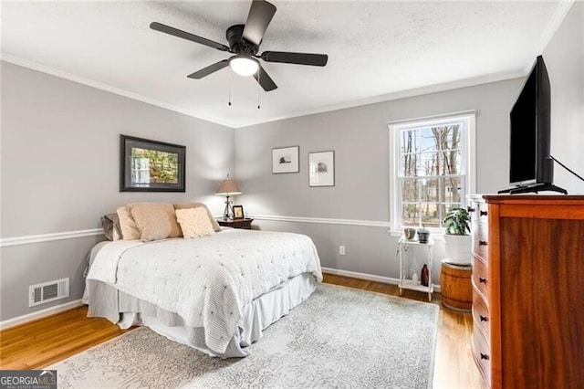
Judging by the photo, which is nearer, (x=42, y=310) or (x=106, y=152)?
(x=42, y=310)

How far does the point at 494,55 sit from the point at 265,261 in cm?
287

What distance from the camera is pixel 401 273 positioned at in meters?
3.19

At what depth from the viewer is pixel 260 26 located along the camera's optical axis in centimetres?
171

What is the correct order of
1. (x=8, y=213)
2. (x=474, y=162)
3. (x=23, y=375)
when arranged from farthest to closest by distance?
(x=474, y=162) → (x=8, y=213) → (x=23, y=375)

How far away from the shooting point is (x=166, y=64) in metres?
2.64

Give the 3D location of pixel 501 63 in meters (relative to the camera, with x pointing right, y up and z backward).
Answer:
(2.10, 1.31, -2.64)

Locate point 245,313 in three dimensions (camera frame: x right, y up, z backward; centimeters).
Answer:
(-37, -94, -209)

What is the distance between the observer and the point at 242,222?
4.32 meters

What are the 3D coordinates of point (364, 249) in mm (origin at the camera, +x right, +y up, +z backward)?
(1023, -778, -3711)

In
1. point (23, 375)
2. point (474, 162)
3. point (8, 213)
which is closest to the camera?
point (23, 375)

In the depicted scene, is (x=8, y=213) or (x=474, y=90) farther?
(x=474, y=90)

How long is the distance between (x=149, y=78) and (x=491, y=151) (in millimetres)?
3920

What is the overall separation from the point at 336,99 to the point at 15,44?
3281 millimetres

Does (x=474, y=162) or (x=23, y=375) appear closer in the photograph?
(x=23, y=375)

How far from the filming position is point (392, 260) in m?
3.51

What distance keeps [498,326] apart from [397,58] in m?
2.33

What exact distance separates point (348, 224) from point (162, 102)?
10.3 ft

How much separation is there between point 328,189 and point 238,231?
1477 mm

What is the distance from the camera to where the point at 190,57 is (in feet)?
8.24

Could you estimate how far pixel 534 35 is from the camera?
2154 mm

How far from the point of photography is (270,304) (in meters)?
2.41

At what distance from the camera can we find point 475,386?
1.64 meters
